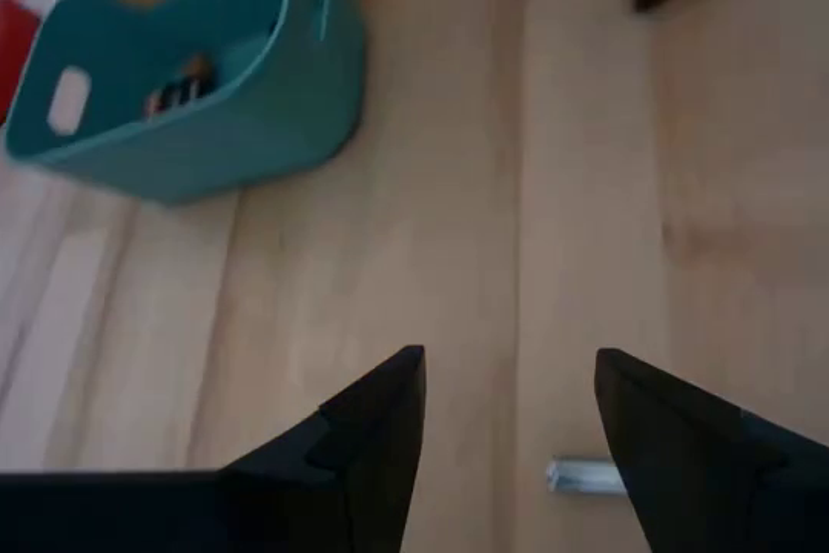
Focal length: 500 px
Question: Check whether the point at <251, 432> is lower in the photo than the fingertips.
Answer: Yes.

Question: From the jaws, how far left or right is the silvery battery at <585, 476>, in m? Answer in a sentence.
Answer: The side-to-side move that centers the gripper on the silvery battery at <585, 476> is 0.025 metres right.

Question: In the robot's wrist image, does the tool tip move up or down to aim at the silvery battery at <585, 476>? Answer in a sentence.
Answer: As shown by the wrist cam, the gripper reaches the silvery battery at <585, 476> in aim by moving down.

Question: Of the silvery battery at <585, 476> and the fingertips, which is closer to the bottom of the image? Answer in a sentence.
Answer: The silvery battery at <585, 476> is nearer the bottom of the image than the fingertips.

